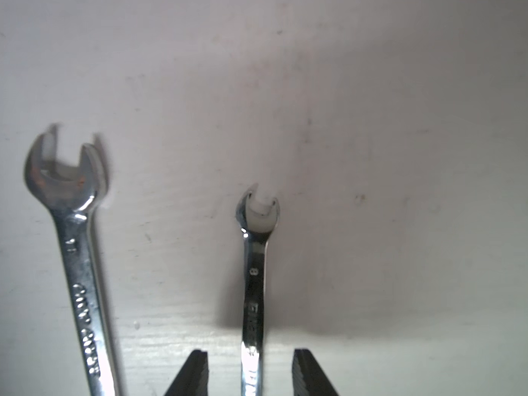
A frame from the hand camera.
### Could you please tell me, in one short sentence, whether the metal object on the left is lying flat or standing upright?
It is lying flat.

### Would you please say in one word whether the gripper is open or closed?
Open

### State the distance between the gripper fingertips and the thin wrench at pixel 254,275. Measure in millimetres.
~30 mm.

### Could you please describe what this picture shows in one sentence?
Two shiny metal open-ended wrenches lie on a plain, light grey surface, with the two dark tips of a gripper visible at the bottom edge.

